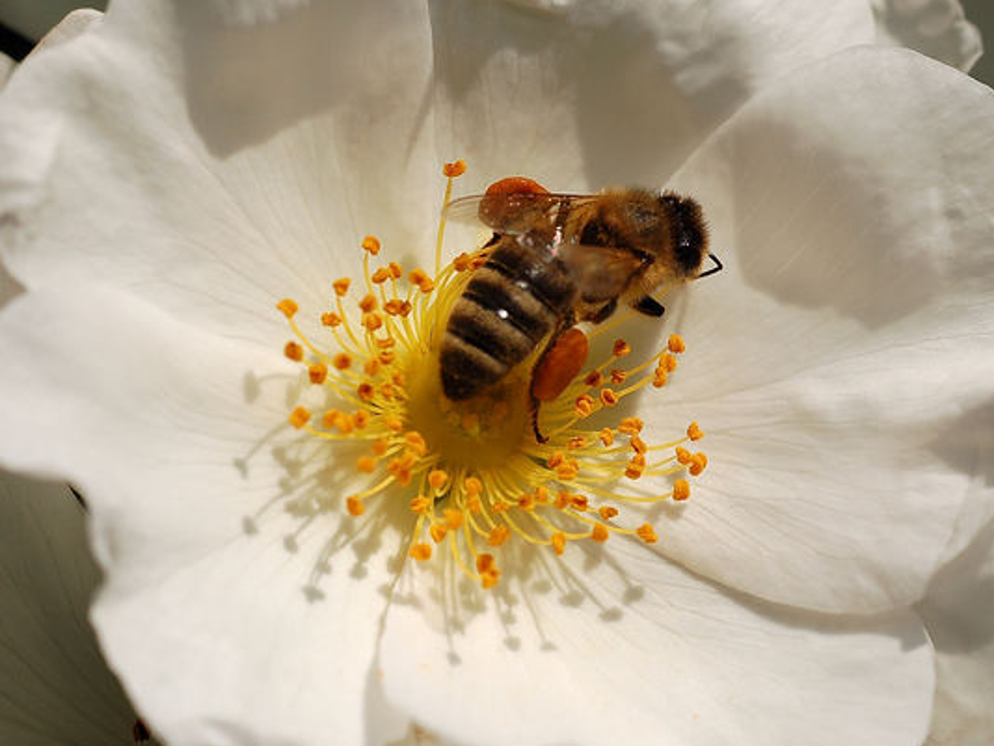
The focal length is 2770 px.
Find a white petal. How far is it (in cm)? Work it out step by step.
Pixel: (859, 328)
Opposite edges: (808, 601), (914, 54)
Size in pixels = √((914 - 808)² + (601 - 54)²) = 557 px
Physical size ≈ 2.4 cm
Depth = focal length × physical size / size in pixels = 2770 × 2.4 / 557 = 11.9 cm
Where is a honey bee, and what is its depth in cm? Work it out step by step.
Pixel: (559, 278)
Opposite edges: (440, 356), (689, 199)
Size in pixels = √((689 - 440)² + (356 - 199)²) = 294 px
Physical size ≈ 1.3 cm
Depth = focal length × physical size / size in pixels = 2770 × 1.3 / 294 = 12.2 cm
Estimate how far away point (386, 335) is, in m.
0.13
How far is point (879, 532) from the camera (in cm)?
11.9
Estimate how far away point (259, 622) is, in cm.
11.4
